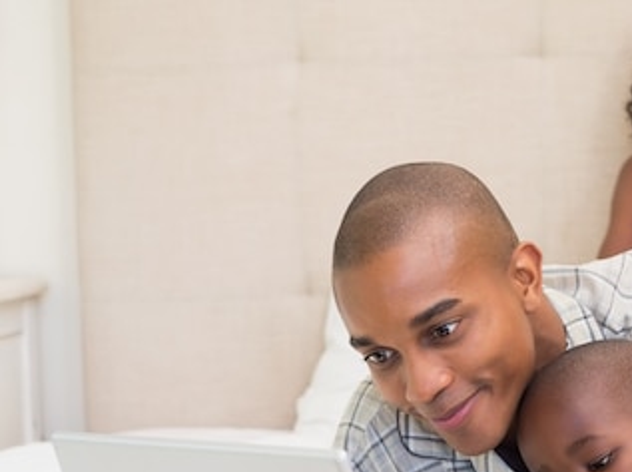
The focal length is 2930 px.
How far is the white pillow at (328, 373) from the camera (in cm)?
341.9
